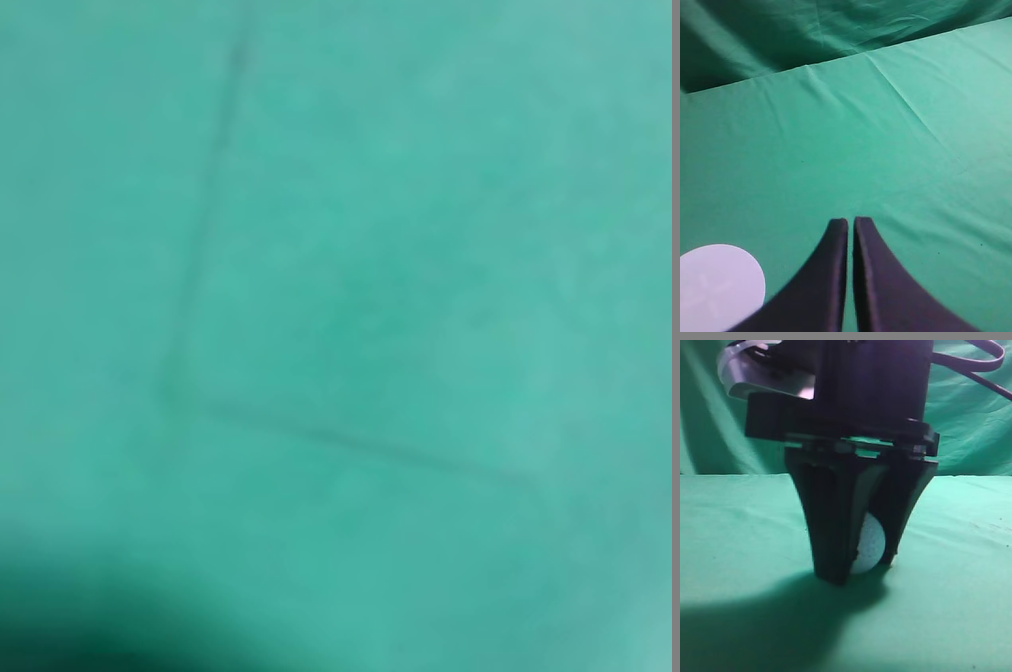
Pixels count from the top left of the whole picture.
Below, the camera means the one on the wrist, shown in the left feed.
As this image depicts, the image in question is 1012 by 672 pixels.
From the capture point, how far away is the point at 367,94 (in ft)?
0.38

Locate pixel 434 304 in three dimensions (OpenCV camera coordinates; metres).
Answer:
(0.007, -0.002, 0.118)

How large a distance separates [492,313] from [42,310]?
34 mm

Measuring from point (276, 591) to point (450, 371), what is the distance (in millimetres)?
22

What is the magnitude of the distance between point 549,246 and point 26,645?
0.170ft

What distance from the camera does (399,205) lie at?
11.7 cm

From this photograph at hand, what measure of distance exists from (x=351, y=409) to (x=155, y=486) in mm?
17

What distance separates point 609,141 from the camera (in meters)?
0.12

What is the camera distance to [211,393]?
12.0 centimetres

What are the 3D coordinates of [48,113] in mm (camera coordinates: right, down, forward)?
(-21, -17, 117)

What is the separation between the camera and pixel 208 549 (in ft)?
0.40

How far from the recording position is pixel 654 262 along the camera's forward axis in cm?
11.7

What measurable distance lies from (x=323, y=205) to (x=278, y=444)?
0.02 meters

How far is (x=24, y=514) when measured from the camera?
0.401 ft

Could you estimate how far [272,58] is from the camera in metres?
0.12

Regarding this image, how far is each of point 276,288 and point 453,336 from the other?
1.4 cm

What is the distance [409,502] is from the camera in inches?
4.76

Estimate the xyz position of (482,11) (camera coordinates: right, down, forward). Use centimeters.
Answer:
(1.0, -2.3, 11.5)
